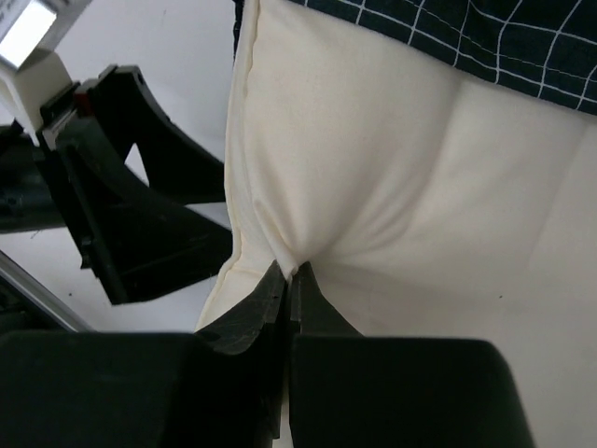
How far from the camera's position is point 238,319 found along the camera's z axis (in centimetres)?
8.5

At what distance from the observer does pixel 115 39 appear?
0.384 m

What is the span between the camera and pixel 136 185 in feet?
0.611

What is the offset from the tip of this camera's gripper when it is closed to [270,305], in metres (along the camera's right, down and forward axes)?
(-0.003, 0.003, -0.054)

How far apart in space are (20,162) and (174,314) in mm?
260

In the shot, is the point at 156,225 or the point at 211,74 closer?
the point at 156,225

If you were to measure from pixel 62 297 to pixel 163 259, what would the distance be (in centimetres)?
37.3

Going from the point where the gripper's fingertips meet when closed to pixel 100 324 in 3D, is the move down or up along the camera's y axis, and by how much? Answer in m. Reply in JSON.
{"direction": "down", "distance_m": 0.111}

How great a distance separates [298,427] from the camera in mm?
29

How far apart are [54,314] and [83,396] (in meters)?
0.562

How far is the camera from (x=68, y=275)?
1.549 feet

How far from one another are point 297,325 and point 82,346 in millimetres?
54

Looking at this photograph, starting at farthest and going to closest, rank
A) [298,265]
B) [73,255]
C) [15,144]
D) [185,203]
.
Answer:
[73,255]
[185,203]
[15,144]
[298,265]

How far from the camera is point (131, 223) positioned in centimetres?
19.2

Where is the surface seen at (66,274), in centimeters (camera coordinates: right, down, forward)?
(-30.7, 6.9, 47.3)

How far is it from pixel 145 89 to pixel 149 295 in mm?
136

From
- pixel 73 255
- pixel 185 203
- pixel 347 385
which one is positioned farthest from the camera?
pixel 73 255

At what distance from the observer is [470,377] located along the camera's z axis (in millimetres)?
31

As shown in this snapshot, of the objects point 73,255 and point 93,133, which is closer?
point 93,133

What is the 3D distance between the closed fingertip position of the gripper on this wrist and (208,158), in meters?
0.155

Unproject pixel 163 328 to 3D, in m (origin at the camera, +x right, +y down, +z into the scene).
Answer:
(-0.162, 0.123, 0.425)

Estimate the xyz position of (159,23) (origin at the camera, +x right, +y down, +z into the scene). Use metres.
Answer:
(-0.142, -0.196, 0.360)

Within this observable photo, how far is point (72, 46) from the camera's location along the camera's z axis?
1.336 ft

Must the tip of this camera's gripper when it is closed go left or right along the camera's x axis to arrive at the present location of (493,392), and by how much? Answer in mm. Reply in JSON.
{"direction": "right", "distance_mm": 22}

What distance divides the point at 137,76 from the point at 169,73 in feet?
0.456

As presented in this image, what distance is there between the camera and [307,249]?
0.497 ft

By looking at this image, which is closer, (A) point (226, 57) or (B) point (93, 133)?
(B) point (93, 133)
